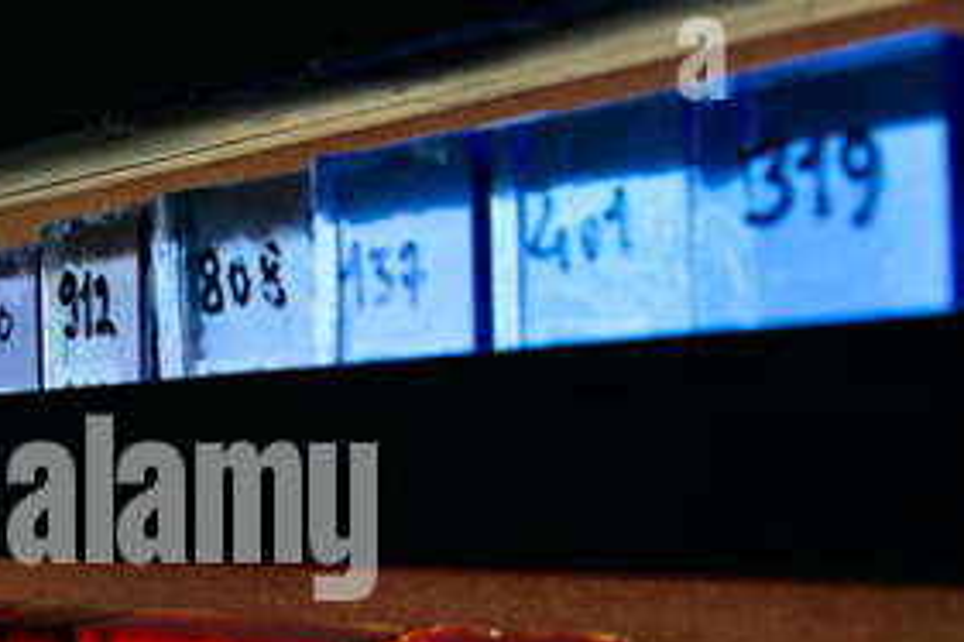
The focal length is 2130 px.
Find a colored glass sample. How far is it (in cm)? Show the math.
Position in the image: (591, 224)
Edges: (567, 341), (622, 101)
Apparent span = sqrt((622 - 567)^2 + (341 - 101)^2) = 246 px
Actual span: about 5.0 cm
Depth = focal length * actual span / apparent span = 2130 * 5.0 / 246 = 43.3 cm
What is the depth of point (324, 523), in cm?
45.4
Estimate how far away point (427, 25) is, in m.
0.433
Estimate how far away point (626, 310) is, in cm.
42.8
